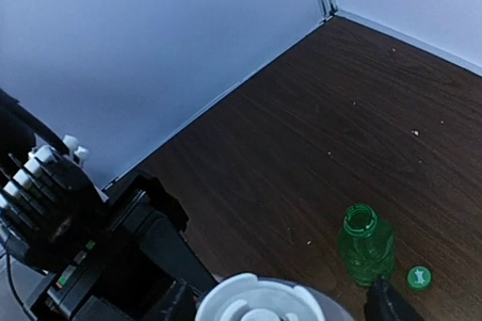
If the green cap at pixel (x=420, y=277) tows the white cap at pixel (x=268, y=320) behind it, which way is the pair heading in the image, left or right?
Right

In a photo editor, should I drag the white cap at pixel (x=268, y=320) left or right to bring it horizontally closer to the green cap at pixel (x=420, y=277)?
Right

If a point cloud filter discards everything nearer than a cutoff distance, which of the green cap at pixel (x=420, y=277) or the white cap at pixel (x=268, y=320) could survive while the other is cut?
The green cap

